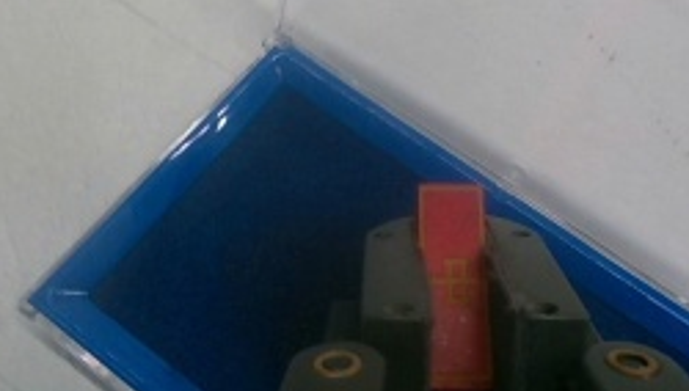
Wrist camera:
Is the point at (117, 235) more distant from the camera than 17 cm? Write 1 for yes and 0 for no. 0
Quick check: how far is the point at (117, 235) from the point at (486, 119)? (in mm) 97 mm.
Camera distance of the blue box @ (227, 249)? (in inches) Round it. 5 in.
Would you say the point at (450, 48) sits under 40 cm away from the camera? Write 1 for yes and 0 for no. 1
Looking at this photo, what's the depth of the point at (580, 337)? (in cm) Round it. 7 cm.
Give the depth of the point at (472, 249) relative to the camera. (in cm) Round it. 9 cm.
